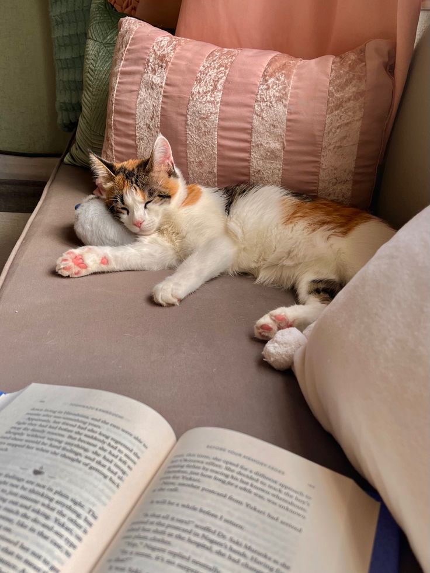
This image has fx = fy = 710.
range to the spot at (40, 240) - 111.4 centimeters
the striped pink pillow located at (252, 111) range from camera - 109.2 centimeters
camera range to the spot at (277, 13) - 117.3 centimeters
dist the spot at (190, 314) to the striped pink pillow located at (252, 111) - 34.2 centimeters
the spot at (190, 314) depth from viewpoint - 97.0 centimeters
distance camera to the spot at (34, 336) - 91.5 centimeters
